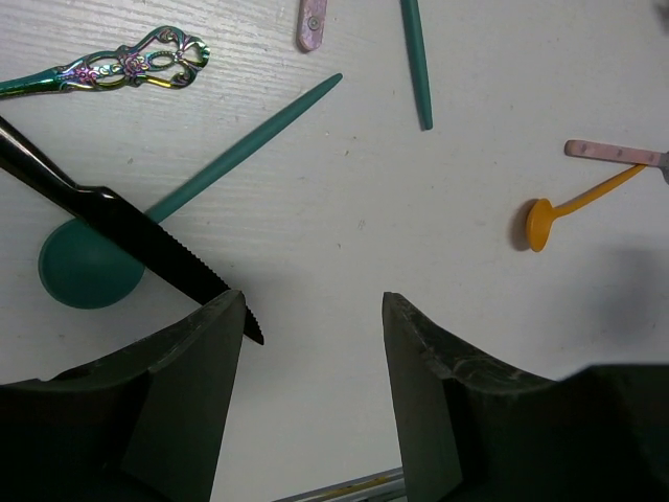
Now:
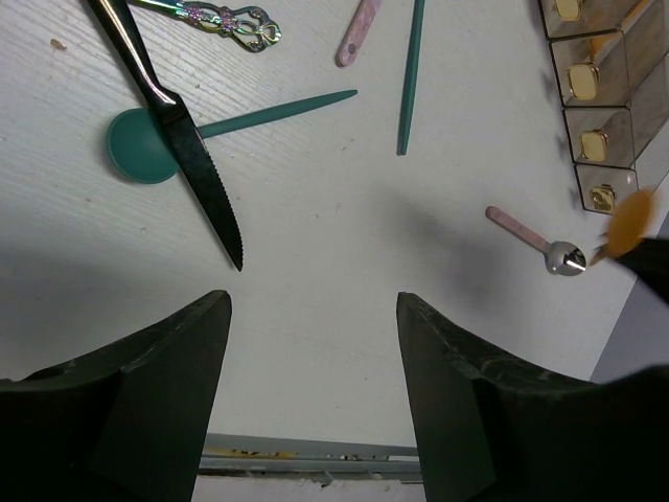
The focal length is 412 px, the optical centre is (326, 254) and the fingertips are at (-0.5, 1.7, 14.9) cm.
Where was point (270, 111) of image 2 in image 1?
[234, 150]
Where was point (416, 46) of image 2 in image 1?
out of view
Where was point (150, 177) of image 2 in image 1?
[112, 292]
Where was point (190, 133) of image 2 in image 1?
[137, 221]
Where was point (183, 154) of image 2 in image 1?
[137, 248]
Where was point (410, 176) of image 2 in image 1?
[447, 148]
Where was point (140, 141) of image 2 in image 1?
[82, 257]
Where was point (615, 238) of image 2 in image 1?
out of view
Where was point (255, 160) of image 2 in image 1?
[237, 215]
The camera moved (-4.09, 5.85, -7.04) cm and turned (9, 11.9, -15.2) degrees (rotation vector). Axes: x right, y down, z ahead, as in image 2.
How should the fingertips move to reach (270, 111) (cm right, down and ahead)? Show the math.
In image 1: (234, 150)
Lens distortion: small
Corrected for the turn = (234, 150) rotated by (-9, -11.9, 15.2) degrees = (168, 179)
Parallax in x = 168 - 270 = -102 px
Pixels from centre = 168 - 326 = -158 px
Depth = (focal length * move right - pixels from centre * move ahead) / parallax = (412 * (-4.09) - (-158) * (-7.04)) / (-102) = (-1685.08 - 1112.32) / (-102) = -2797.4 / (-102) = 27.4 cm
Right of the camera = (x - centre x) * depth / focal length = (270 - 326) * 27.4 / 412 = -3.7 cm
Down from the camera = (y - centre y) * depth / focal length = (111 - 254) * 27.4 / 412 = -9.5 cm
Offset = (right, down, depth) - fingertips = (-3.7, -9.5, 27.4) - (-0.5, 1.7, 14.9) = (-3.2, -11.2, 12.5) cm
Between the fingers? no
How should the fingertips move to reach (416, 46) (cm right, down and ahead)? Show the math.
In image 1: out of view, so can't triangulate
Depth by eye ≈ 31.9 cm
Right of the camera ≈ 7.0 cm
Down from the camera ≈ -16.3 cm
Offset = (right, down, depth) - fingertips = (7.0, -16.3, 31.9) - (-0.5, 1.7, 14.9) = (7.5, -18.0, 17.0) cm
Between the fingers? no
